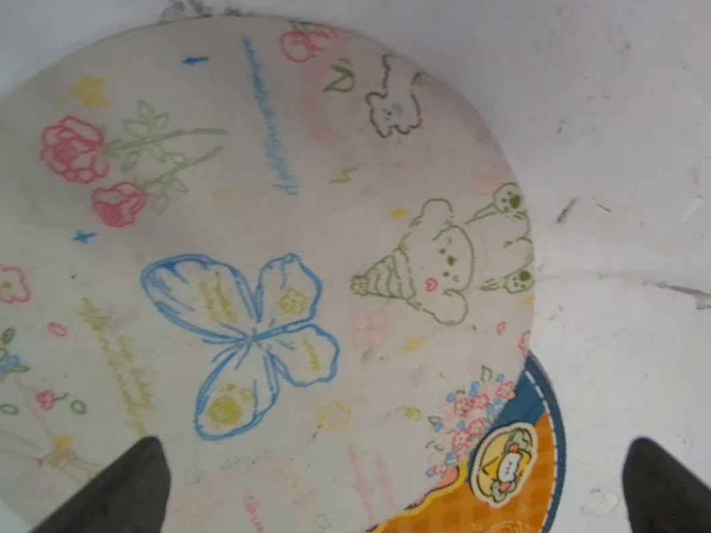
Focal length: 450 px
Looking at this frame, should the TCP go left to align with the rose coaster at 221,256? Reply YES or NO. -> YES
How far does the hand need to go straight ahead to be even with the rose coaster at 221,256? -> 0.049 metres
